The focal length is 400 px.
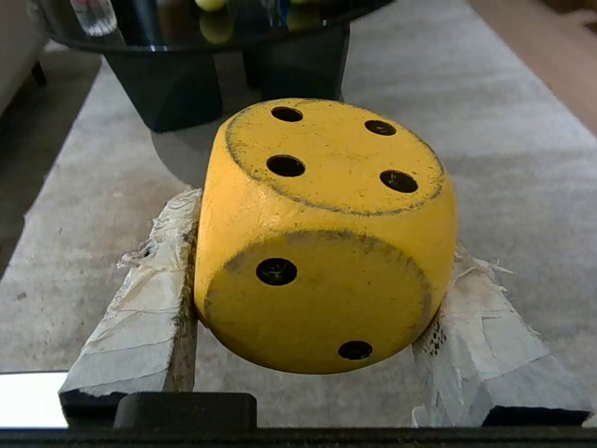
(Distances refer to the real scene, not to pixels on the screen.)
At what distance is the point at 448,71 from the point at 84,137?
1.236 meters

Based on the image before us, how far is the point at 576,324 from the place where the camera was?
0.788 metres

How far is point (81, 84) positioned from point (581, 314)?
169.7 centimetres

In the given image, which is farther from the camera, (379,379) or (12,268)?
(12,268)

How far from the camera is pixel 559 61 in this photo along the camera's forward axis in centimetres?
141.3

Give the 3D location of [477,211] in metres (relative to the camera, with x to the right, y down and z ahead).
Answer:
(0.419, -0.030, 0.979)

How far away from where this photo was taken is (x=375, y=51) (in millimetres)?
1518

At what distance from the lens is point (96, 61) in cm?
157.9

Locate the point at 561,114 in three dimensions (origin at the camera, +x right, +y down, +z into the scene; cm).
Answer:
(75.5, -31.6, 121.5)

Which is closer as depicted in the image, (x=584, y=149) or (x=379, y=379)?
(x=379, y=379)

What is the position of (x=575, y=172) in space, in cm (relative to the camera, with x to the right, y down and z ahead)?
(69.2, -13.0, 105.7)

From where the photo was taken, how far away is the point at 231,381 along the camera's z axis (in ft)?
2.383

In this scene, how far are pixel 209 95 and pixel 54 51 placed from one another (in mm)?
1021

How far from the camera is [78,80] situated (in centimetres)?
150.5

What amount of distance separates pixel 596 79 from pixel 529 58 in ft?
0.692

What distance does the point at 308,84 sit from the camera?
1029 mm

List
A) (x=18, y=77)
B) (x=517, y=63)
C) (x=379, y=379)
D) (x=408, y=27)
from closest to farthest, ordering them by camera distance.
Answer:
(x=379, y=379)
(x=18, y=77)
(x=517, y=63)
(x=408, y=27)

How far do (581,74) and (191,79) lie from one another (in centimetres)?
123.7

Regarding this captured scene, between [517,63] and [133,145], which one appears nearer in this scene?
[133,145]

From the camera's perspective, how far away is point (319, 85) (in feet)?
3.309

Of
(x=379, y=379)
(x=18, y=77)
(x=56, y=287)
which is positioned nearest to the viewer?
(x=379, y=379)

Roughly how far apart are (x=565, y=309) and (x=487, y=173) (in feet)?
1.274

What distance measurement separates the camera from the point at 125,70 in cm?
104.4
